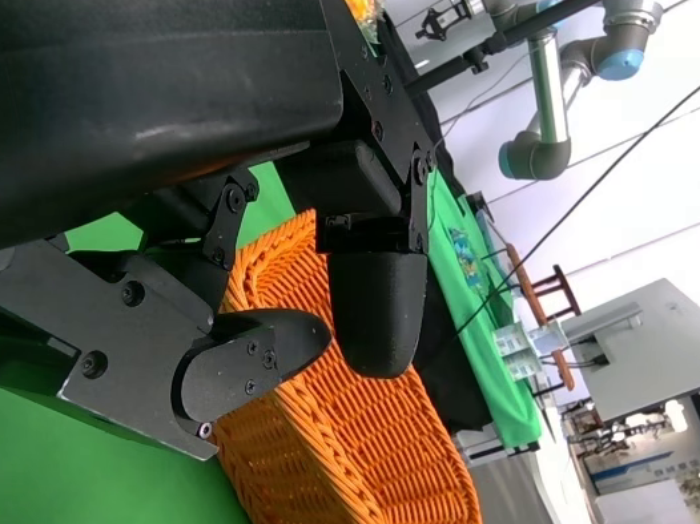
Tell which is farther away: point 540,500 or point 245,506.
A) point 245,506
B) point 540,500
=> B
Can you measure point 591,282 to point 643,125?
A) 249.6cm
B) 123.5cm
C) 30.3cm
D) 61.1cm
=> D
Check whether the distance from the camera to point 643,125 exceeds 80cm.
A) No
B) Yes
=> B
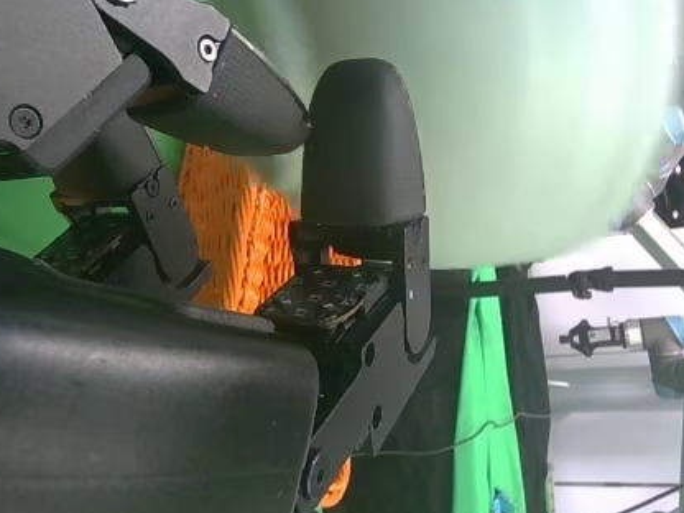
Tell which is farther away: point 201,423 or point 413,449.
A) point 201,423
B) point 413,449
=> B
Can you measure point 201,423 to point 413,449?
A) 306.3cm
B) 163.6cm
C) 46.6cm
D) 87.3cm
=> D
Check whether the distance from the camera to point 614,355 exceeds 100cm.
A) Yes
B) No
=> A
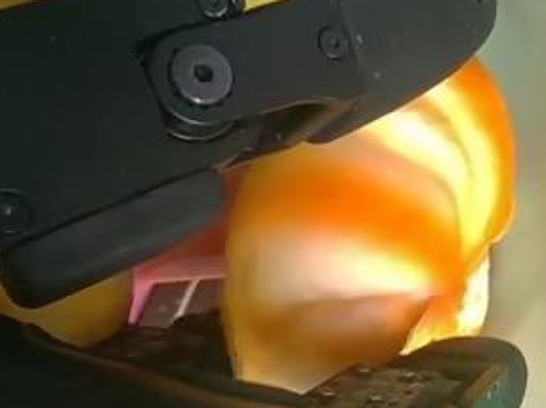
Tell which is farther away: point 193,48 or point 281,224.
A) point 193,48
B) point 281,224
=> B
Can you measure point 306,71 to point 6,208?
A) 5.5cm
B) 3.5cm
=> B
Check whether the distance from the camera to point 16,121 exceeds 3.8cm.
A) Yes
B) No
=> A
